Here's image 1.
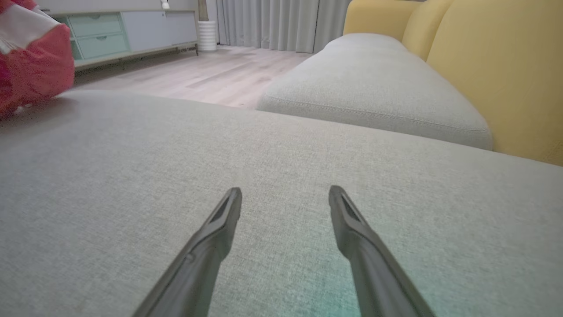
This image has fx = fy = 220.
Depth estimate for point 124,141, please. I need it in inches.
9.1
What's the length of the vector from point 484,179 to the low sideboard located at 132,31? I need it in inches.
106.1
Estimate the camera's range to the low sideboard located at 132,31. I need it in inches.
76.0
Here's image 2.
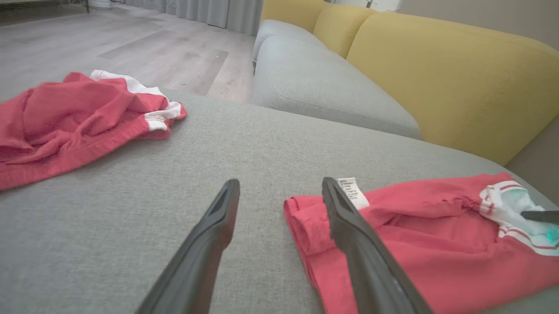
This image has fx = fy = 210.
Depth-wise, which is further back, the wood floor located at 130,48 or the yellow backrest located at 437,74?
wood floor
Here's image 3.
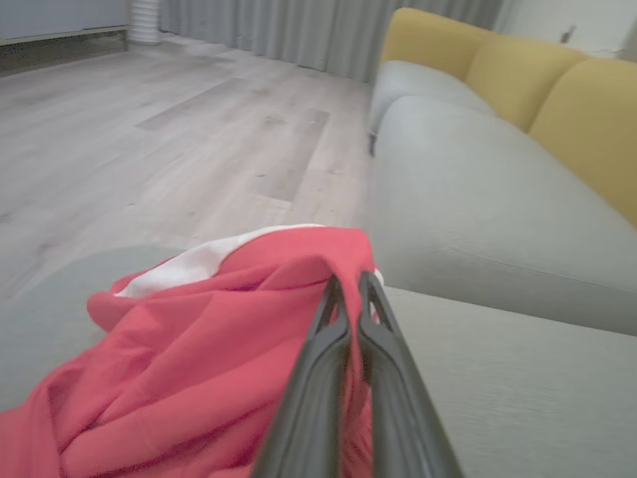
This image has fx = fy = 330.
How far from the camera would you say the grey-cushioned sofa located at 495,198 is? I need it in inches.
23.8
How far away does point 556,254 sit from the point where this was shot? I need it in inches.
19.9
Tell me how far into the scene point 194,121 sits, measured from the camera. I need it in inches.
64.5
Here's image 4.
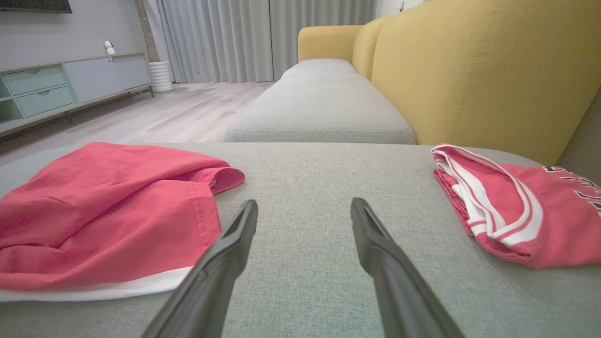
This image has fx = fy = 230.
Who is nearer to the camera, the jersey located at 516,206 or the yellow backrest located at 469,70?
jersey
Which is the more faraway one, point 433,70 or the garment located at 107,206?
point 433,70
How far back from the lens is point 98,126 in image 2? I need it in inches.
7.9
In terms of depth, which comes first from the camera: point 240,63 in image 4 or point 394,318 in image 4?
point 394,318 in image 4
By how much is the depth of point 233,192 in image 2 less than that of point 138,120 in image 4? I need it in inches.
73.9
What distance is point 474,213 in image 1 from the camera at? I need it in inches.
6.4
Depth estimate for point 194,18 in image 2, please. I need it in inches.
122.7
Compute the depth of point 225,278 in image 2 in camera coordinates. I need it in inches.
6.2
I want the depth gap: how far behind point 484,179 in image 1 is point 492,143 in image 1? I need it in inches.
9.9
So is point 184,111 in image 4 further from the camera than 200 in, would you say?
no
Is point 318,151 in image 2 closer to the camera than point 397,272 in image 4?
no
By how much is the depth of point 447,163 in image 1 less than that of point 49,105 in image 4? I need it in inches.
57.7
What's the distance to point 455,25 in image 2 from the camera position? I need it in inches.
30.0
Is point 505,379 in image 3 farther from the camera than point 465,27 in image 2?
no
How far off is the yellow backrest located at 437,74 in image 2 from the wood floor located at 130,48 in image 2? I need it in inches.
76.7
